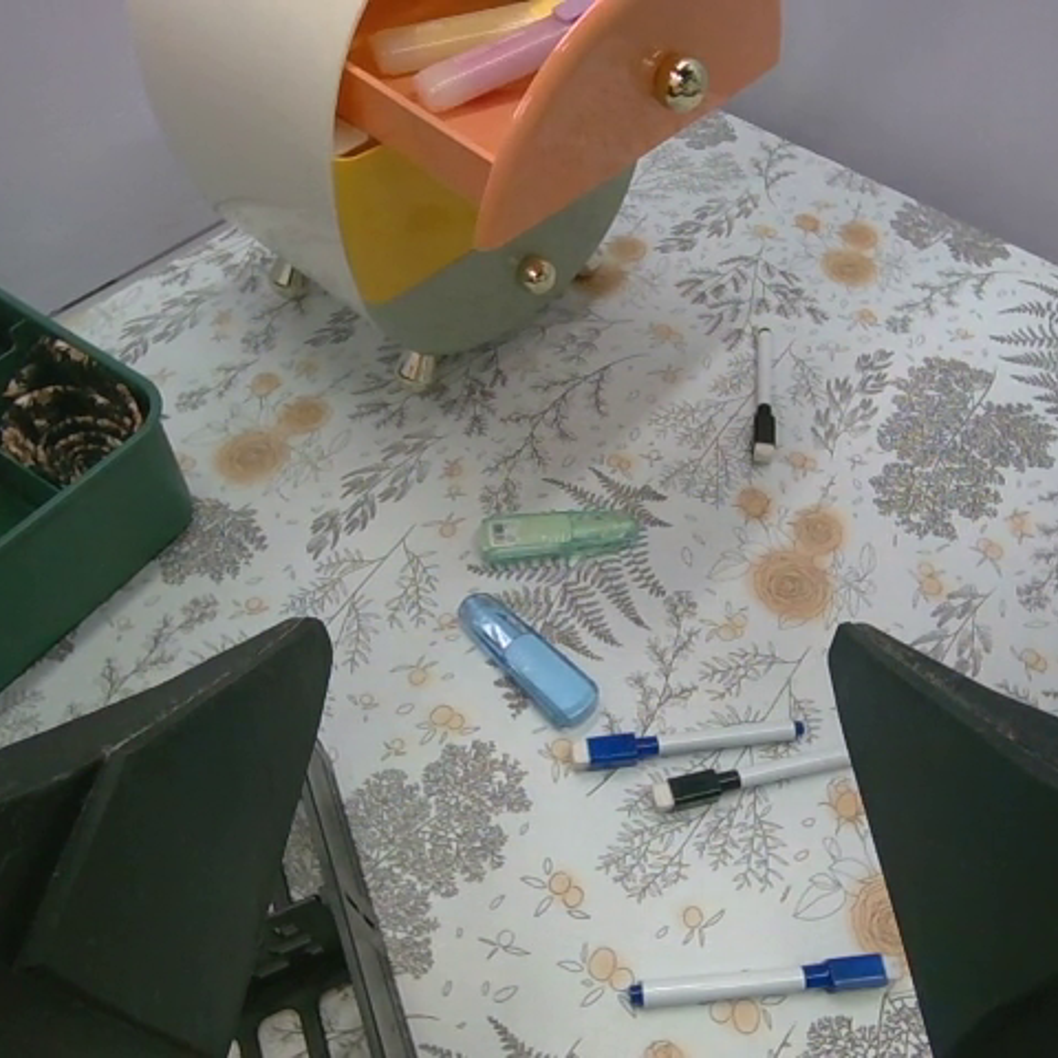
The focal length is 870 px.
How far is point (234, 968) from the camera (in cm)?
11.2
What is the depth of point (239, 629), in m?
0.436
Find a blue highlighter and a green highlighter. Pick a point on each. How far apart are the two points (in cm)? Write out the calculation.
Blue highlighter: pixel (547, 677), depth ≈ 41.3 cm
Green highlighter: pixel (556, 534), depth ≈ 46.2 cm
Offset in the image plane ≈ 6.8 cm
Depth offset = 46.2 - 41.3 = 4.9 cm
Distance = √(offset in the image plane² + depth offset²) = √(6.8² + 4.9²) = 8.4 cm
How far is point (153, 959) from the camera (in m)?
0.091
